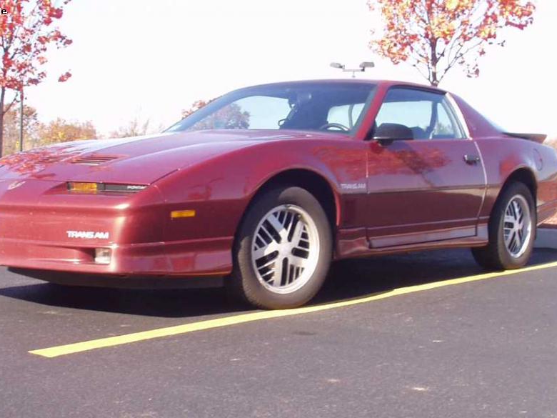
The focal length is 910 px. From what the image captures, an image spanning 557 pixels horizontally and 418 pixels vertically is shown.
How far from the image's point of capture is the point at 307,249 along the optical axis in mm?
5023

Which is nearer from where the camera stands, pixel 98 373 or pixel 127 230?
pixel 98 373

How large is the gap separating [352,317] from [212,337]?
2.99 feet

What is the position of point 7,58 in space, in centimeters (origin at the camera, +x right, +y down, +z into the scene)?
(-548, -304, 1818)

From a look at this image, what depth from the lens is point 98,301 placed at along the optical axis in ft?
16.4

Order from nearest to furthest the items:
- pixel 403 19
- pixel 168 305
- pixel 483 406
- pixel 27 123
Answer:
pixel 483 406
pixel 168 305
pixel 403 19
pixel 27 123

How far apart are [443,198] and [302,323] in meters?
1.82

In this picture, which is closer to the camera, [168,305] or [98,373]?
[98,373]

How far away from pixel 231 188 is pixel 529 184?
329cm

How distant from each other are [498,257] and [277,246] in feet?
7.68

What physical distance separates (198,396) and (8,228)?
1784mm

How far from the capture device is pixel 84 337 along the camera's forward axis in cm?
404

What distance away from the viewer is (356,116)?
18.4ft

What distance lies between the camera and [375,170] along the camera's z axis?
5.38 meters

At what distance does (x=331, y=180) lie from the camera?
5070 mm

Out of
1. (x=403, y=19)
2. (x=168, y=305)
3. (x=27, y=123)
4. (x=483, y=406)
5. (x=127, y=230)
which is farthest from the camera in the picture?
(x=27, y=123)

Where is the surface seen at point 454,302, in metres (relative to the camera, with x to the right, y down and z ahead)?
(1.02, 0.54, 5.27)

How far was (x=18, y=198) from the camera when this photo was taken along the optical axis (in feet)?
14.7

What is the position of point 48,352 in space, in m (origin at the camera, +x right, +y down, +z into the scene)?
(-0.95, 0.59, 3.73)

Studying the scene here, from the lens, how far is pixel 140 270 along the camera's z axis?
13.9ft

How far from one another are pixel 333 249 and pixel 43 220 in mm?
1691

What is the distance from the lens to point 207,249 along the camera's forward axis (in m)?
4.47

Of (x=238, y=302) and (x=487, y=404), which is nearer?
(x=487, y=404)
